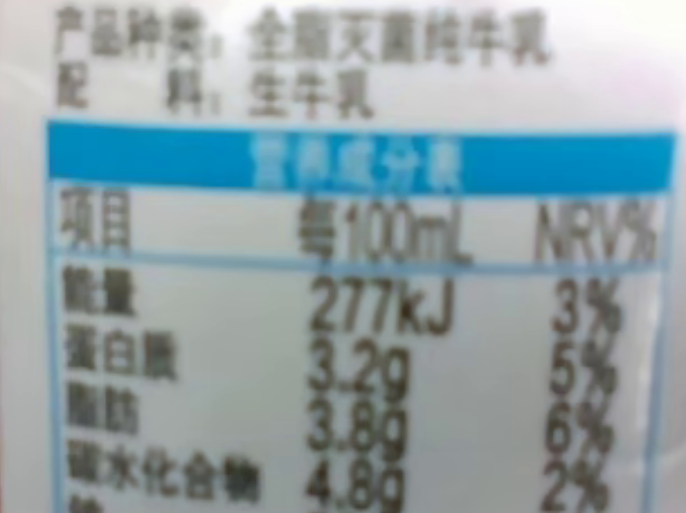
Q1. Give me the depth of the point at column 556, row 14.
[A] 0.03 m
[B] 0.07 m
A1. B

Q2. Give me the depth of the point at column 538, row 367.
[A] 0.11 m
[B] 0.07 m
A2. B

Q3. Work out how far the point at column 556, row 14 is from the point at column 221, row 275. Round it.
A3. 0.02 m

